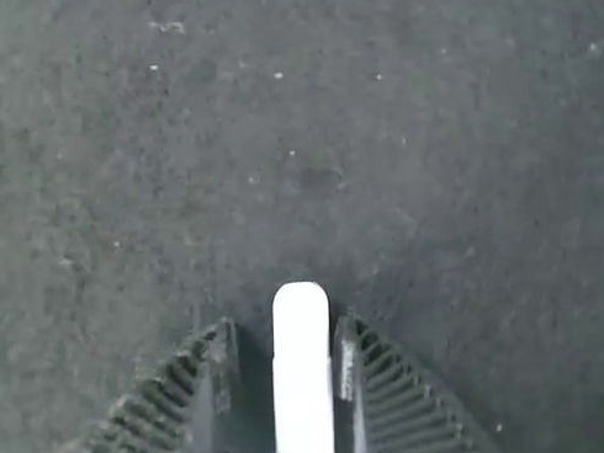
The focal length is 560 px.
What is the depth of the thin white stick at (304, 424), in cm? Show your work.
True span ≈ 1.2 cm
Edge pixels: (275, 426), (333, 424)
Span in pixels = √((333 − 275)² + (426 − 424)²) = 58 px
Depth = focal length × true span ÷ span in pixels = 560 × 1.2 ÷ 58 = 11.6 cm
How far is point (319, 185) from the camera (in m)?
0.12
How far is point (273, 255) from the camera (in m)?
0.12
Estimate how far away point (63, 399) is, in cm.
12.1
